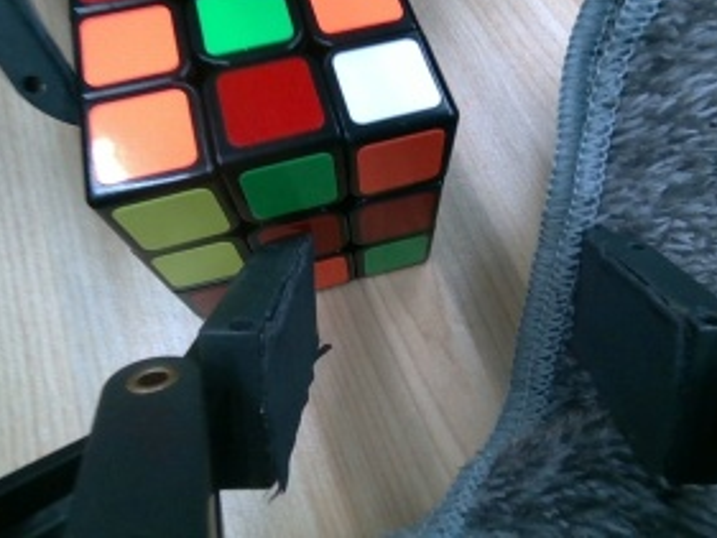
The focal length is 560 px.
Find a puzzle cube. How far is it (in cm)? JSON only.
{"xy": [271, 113], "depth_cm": 7.6}
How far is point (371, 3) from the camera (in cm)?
8.7
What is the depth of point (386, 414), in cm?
11.8
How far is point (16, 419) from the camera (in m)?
0.115
